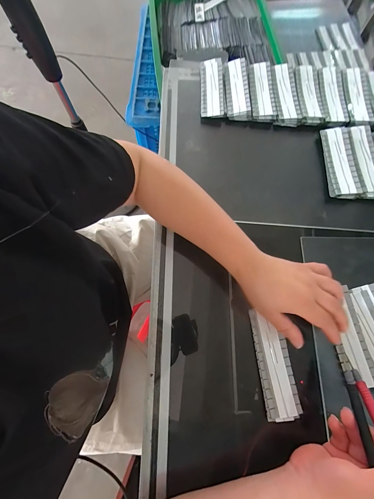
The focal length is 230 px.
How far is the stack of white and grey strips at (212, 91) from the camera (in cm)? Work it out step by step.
Endpoints: (212, 58), (213, 118)
Physical span: about 10.7 cm
Apparent span = sqrt((213 - 212)^2 + (118 - 58)^2) = 60 px
Depth = focal length * physical span / apparent span = 230 * 10.7 / 60 = 41.0 cm
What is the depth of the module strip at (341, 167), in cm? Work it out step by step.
Endpoints: (335, 127), (347, 198)
Physical span: about 11.7 cm
Apparent span = sqrt((347 - 335)^2 + (198 - 127)^2) = 72 px
Depth = focal length * physical span / apparent span = 230 * 11.7 / 72 = 37.4 cm
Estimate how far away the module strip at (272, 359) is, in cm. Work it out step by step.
Endpoints: (255, 311), (276, 422)
Physical span: about 14.3 cm
Apparent span = sqrt((276 - 255)^2 + (422 - 311)^2) = 113 px
Depth = focal length * physical span / apparent span = 230 * 14.3 / 113 = 29.1 cm
